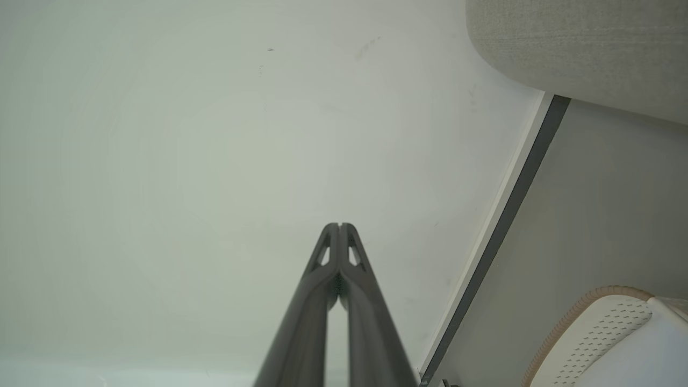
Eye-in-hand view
Tell me how far into the scene point <568, 45> sits, measured from the camera. Roughly 19.6 cm from the viewpoint.
Find the depth of point <65, 209>. The camera is 59.2 cm from point <65, 209>.
So how far away from us is point <316, 178> in this picture? 56.7 cm, roughly.
What's the camera's distance to point <153, 165>? Depth: 54.7 cm.
Check which of point <95, 209> and point <140, 28> is farther from the camera. Point <95, 209> is farther.
How much is the distance from point <568, 45> to point <153, 165>? Close to 67.7 cm.
What's the camera's distance to point <158, 148>? Close to 53.2 cm.
